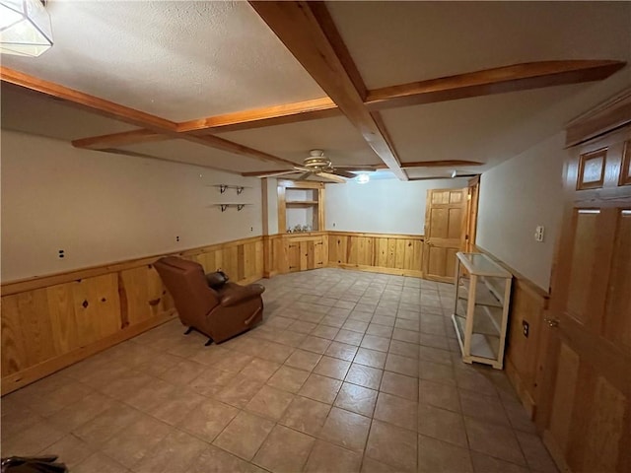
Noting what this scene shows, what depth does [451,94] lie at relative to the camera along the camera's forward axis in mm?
1243

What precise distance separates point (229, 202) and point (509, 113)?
4.05 metres

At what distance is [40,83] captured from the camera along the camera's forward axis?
127 cm

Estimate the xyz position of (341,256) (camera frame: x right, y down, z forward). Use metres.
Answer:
(0.65, 0.50, 6.39)

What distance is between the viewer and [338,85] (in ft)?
3.74

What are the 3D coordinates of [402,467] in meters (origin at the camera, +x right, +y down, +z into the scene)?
(0.52, 1.38, 1.53)

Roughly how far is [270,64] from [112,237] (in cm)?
283

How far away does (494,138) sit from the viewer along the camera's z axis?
2150mm

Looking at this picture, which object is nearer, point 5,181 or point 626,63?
point 626,63

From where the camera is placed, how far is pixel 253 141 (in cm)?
238

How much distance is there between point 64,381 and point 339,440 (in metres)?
2.44

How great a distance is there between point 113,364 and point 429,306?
4019 mm

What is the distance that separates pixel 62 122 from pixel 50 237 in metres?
1.14

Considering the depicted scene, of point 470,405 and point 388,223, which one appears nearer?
point 470,405

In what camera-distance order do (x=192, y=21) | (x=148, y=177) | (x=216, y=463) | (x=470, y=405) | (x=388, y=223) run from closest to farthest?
(x=192, y=21) → (x=216, y=463) → (x=470, y=405) → (x=148, y=177) → (x=388, y=223)

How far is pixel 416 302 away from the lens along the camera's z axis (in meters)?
4.17

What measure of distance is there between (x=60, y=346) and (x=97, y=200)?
57.4 inches

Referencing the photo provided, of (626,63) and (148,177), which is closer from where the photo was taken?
(626,63)

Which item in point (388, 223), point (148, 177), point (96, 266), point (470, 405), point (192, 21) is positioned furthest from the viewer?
point (388, 223)

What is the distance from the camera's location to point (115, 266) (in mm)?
2873

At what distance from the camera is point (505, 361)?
247 cm

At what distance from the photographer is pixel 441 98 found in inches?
50.8

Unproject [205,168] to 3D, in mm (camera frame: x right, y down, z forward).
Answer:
(-1726, -1076, 4027)
